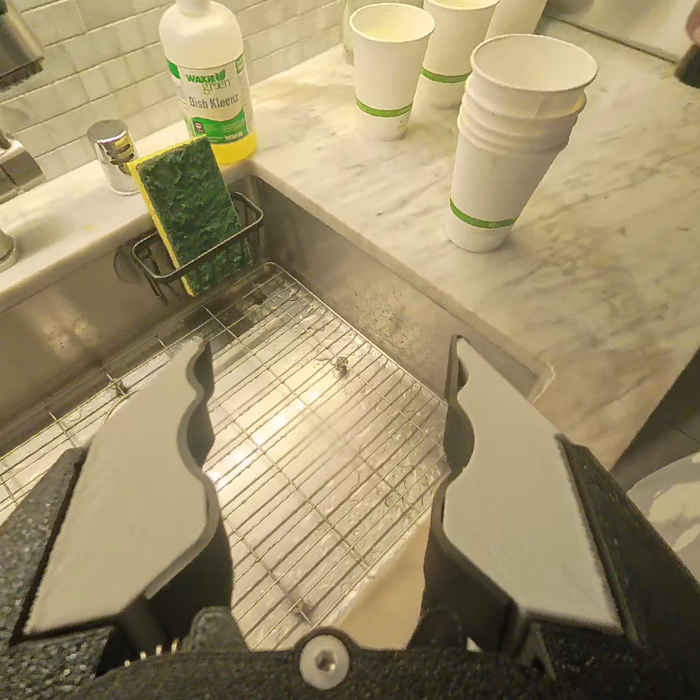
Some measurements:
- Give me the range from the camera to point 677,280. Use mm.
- Its depth is about 442 mm.
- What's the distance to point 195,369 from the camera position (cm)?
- Approximately 12 cm.
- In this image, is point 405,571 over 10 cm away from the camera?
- Yes
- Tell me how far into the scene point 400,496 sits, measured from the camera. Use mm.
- Its depth is about 477 mm.
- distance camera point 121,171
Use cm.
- Its depth is about 47 cm.
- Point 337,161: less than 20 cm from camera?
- No
